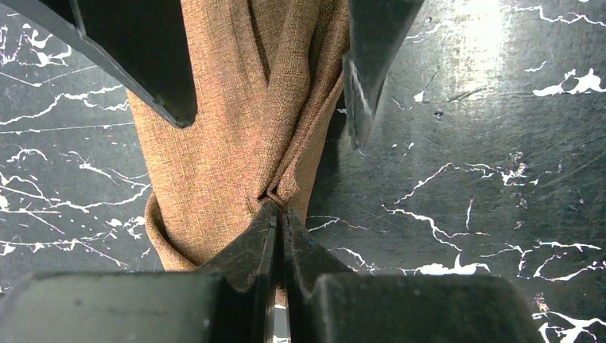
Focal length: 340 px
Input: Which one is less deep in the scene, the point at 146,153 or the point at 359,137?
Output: point at 359,137
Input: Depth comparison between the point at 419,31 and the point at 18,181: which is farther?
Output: point at 18,181
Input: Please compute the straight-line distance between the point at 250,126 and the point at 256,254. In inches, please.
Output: 4.6
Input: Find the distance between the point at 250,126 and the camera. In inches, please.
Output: 7.6
